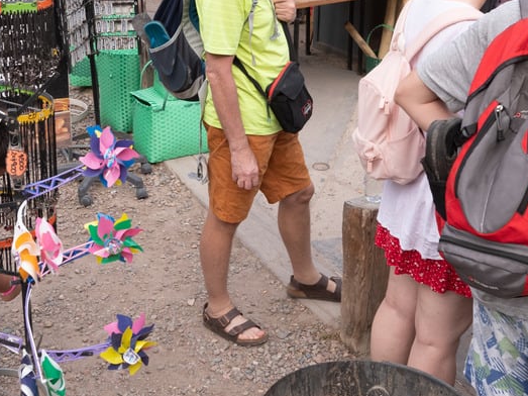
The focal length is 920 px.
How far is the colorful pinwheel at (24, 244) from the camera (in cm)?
256.2
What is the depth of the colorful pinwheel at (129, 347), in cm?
263.5
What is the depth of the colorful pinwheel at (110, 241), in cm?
278.7
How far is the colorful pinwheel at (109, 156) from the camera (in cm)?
299.4
